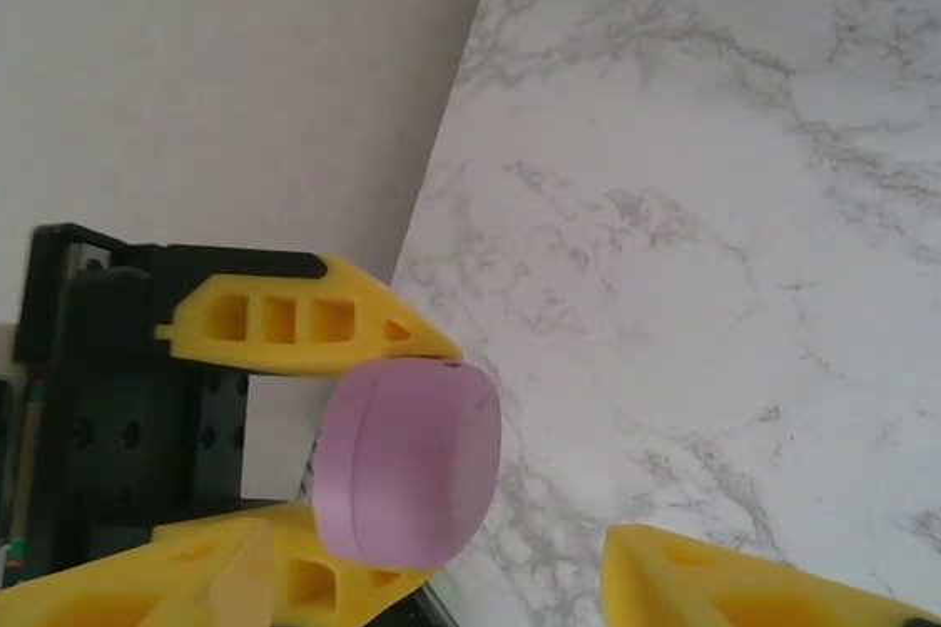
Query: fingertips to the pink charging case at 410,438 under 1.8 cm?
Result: no
